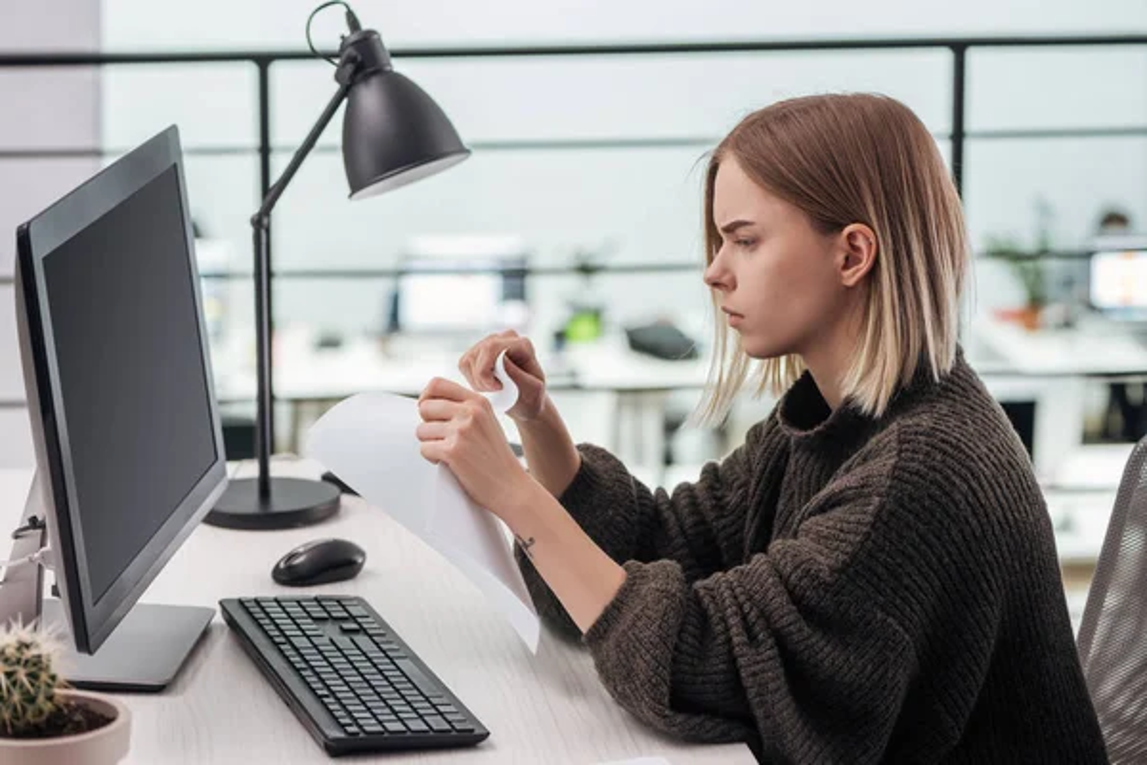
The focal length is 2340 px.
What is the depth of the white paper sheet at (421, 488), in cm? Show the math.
Edge pixels: (305, 437), (540, 642)
Actual size ≈ 27.7 cm
Apparent size = sqrt((540 - 305)^2 + (642 - 437)^2) = 312 px
Distance from the camera = focal length * actual size / apparent size = 2340 * 27.7 / 312 = 207.8 cm
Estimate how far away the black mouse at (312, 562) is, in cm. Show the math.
Edge pixels: (272, 569), (366, 555)
Actual size ≈ 9.8 cm
Apparent size = sqrt((366 - 272)^2 + (569 - 555)^2) = 95 px
Distance from the camera = focal length * actual size / apparent size = 2340 * 9.8 / 95 = 241.4 cm
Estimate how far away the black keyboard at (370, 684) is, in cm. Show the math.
Edge pixels: (220, 602), (488, 736)
Actual size ≈ 26.6 cm
Apparent size = sqrt((488 - 220)^2 + (736 - 602)^2) = 300 px
Distance from the camera = focal length * actual size / apparent size = 2340 * 26.6 / 300 = 207.5 cm
